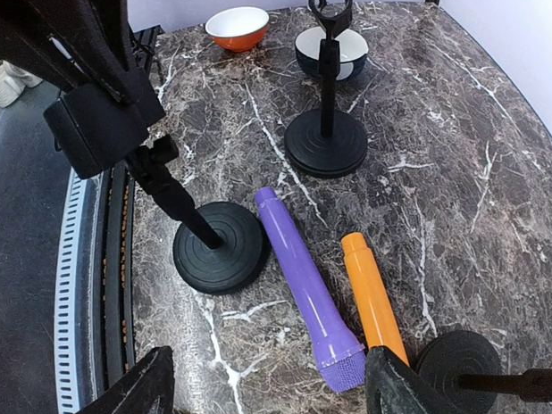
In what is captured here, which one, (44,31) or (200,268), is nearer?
(44,31)

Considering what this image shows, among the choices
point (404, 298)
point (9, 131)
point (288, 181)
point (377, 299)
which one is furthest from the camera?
point (9, 131)

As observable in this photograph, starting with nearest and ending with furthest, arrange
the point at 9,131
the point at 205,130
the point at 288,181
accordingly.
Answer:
the point at 288,181 → the point at 205,130 → the point at 9,131

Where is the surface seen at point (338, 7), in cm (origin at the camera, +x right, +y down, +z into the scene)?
(14.5, -45.7, 59.2)

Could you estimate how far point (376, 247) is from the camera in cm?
33.4

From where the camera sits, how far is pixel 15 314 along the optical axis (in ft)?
1.03

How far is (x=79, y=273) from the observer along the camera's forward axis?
341mm

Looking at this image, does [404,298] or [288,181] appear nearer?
[404,298]

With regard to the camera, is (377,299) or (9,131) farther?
(9,131)

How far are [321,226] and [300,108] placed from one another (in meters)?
0.19

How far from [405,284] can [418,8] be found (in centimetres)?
67.0

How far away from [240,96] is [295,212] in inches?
8.71

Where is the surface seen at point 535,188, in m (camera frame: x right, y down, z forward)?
(0.393, -0.029, 0.348)

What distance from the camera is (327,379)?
9.65 inches

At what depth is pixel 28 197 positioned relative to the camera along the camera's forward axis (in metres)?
0.41

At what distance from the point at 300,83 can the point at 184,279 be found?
1.135 feet

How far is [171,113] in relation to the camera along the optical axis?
18.09 inches

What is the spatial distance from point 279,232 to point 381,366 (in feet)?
0.79

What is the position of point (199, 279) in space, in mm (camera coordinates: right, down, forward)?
(-82, 78, 315)

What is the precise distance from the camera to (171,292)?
0.33 m

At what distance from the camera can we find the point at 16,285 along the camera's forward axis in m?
0.34

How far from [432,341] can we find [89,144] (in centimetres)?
34.0

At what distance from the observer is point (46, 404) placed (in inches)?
10.15
